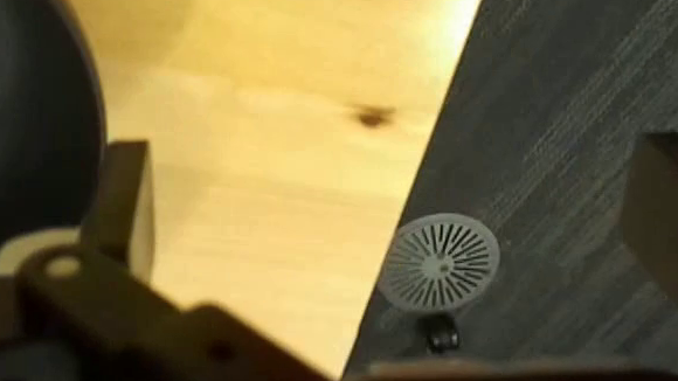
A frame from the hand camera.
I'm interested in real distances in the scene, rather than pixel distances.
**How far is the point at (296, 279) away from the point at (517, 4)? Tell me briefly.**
93.7 centimeters

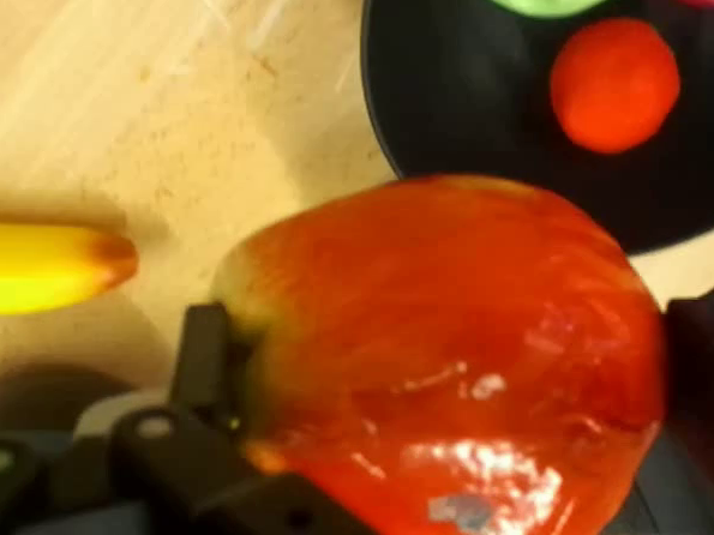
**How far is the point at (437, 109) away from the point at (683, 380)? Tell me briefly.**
19.1 centimeters

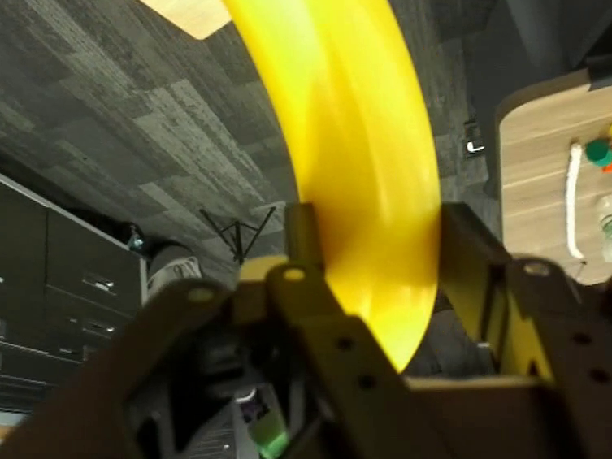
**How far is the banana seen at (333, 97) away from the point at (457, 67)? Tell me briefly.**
189.1 centimeters

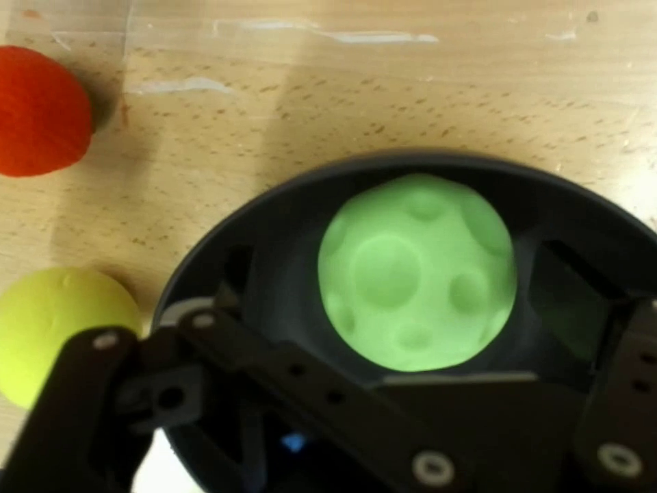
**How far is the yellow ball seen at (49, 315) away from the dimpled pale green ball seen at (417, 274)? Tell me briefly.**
13.7 centimeters

